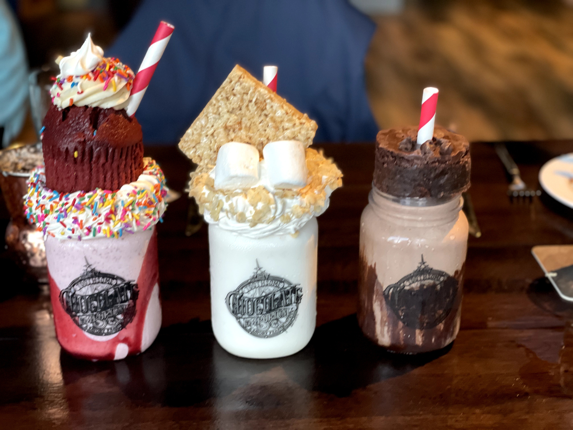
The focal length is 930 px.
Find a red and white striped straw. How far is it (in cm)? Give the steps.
Location: (148, 66)
Endpoints: (128, 115), (167, 23)
Size in the image = sqrt((167 - 128)**2 + (115 - 23)**2) = 100 px
Actual size ~ 7.6 cm
Distance = focal length * actual size / size in the image = 930 * 7.6 / 100 = 70.7 cm
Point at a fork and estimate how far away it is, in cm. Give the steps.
Location: (517, 180)
Endpoints: (497, 143), (528, 202)
Size in the image = sqrt((528 - 497)**2 + (202 - 143)**2) = 67 px
Actual size ~ 7.4 cm
Distance = focal length * actual size / size in the image = 930 * 7.4 / 67 = 102.7 cm
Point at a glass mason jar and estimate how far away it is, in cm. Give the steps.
Location: (412, 271)
Endpoints: (408, 352), (414, 198)
Size in the image = sqrt((414 - 408)**2 + (352 - 198)**2) = 154 px
Actual size ~ 12.3 cm
Distance = focal length * actual size / size in the image = 930 * 12.3 / 154 = 74.3 cm
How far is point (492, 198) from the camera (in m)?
1.010
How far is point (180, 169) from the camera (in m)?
1.070
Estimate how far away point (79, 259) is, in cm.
71.7
